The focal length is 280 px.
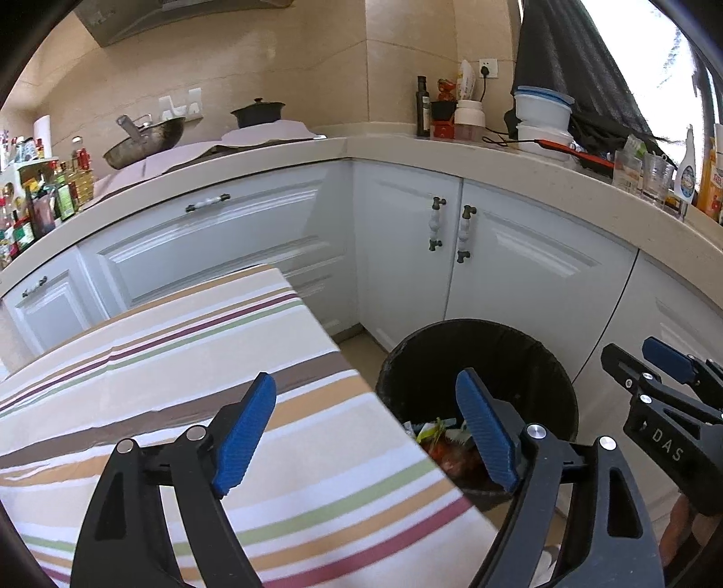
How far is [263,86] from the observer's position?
86.0cm

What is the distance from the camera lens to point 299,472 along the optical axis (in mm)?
169

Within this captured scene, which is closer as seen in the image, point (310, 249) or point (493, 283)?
point (493, 283)

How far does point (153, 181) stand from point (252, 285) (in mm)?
412

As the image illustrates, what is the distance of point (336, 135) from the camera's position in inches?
36.03

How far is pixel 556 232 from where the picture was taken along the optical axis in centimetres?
34.2

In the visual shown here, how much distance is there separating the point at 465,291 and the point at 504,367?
20.6 cm

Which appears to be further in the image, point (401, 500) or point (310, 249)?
point (310, 249)

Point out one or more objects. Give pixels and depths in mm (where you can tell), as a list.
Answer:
- black pot [256,111]: 703 mm
- dark bottle [423,109]: 759 mm
- striped cloth [181,361]: 258 mm
- wok [144,143]

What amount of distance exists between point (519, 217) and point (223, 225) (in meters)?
0.664

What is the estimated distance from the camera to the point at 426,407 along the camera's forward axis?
0.429 m

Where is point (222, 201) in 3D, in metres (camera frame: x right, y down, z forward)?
(-0.357, -0.255, 0.593)

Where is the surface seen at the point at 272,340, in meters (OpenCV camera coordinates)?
(-0.100, 0.040, 0.285)

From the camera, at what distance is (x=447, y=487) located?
0.156 m

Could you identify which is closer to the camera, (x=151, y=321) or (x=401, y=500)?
(x=401, y=500)

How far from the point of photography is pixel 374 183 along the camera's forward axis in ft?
2.246

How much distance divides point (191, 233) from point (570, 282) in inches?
31.75

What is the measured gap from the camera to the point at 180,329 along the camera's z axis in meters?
0.304
